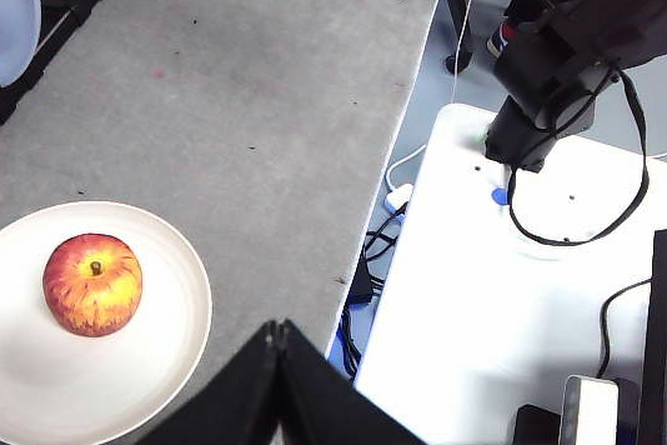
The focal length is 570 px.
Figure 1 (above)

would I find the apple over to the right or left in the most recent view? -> left
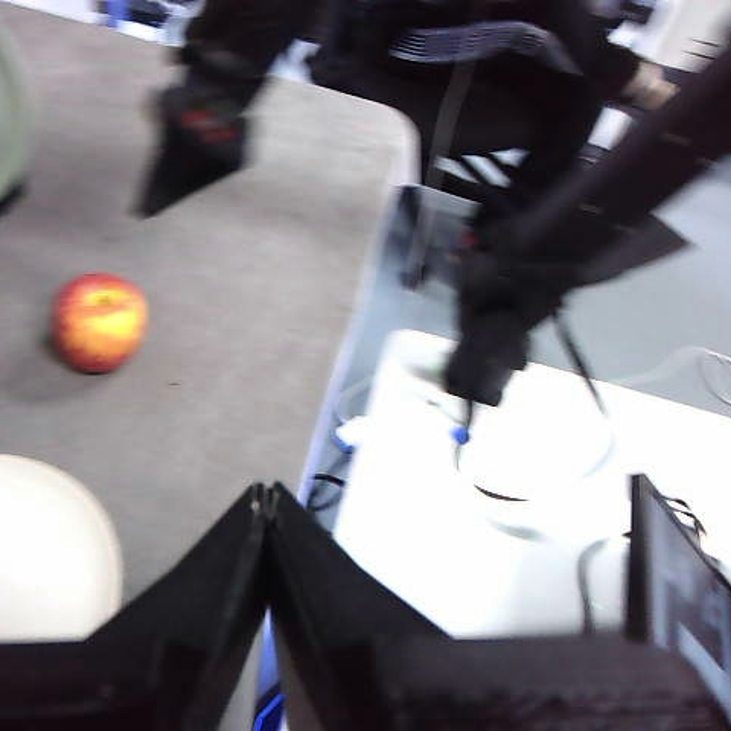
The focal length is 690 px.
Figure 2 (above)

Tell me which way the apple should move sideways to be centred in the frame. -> right
